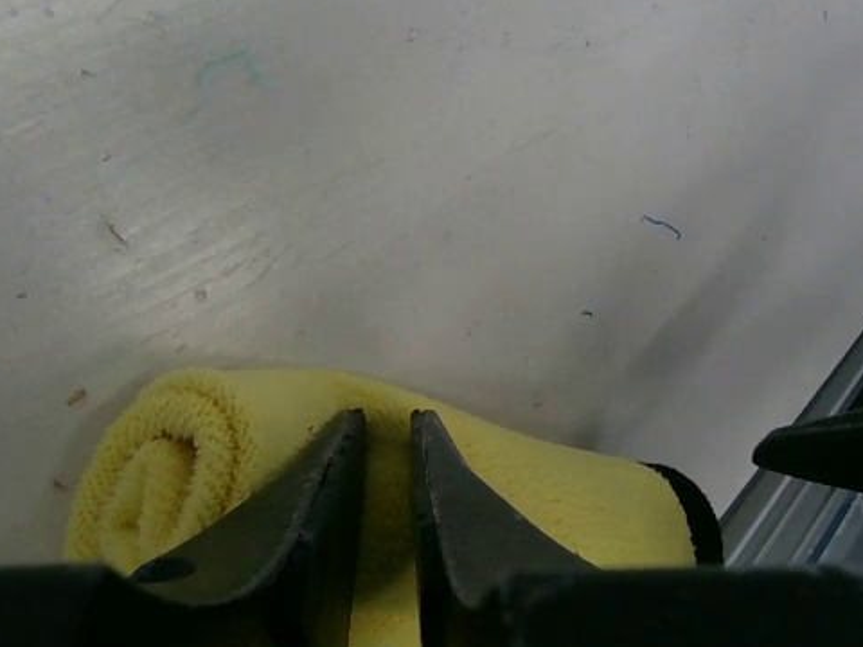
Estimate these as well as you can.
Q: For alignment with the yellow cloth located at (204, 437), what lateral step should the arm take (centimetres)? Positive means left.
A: 3
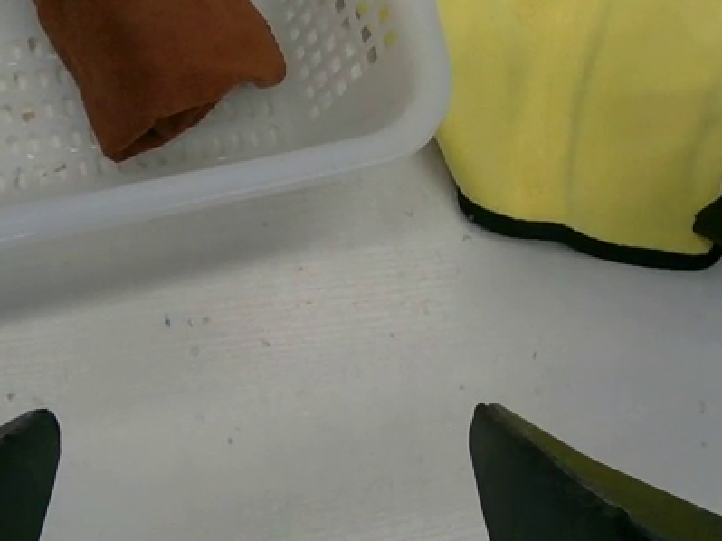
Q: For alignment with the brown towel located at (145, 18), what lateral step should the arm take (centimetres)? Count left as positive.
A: 5
